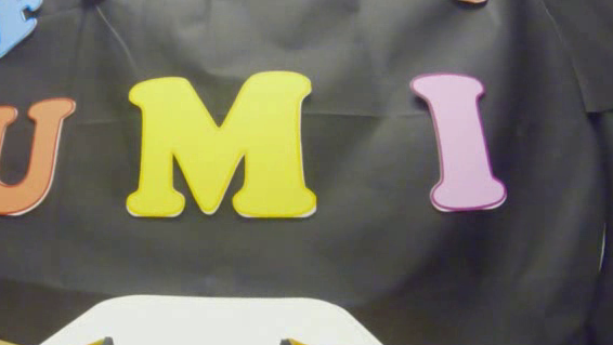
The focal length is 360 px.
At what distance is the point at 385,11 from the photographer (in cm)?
69.6

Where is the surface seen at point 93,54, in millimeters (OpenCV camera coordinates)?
(-445, -319, 620)

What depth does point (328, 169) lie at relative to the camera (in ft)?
2.04

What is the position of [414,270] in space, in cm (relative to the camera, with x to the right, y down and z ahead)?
(20.8, 19.3, 59.1)

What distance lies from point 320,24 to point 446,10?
1.058 feet

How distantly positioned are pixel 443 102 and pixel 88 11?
0.83m

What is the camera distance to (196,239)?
0.58 m

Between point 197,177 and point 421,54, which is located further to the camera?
point 421,54

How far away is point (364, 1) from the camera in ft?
2.30

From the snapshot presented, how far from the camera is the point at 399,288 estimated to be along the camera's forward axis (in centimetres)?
58.6

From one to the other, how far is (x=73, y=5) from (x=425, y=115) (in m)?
0.87

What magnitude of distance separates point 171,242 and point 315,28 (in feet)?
1.89

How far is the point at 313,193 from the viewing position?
0.61 m

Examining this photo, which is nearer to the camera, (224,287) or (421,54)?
(224,287)

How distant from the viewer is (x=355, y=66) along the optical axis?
669 mm

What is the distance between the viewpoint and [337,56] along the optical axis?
26.43 inches

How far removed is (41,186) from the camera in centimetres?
54.3

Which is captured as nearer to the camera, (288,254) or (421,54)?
(288,254)

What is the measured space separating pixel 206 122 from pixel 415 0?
0.59m

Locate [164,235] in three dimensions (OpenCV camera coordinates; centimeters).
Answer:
(-25.4, 12.8, 57.1)

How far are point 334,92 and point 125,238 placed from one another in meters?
0.51
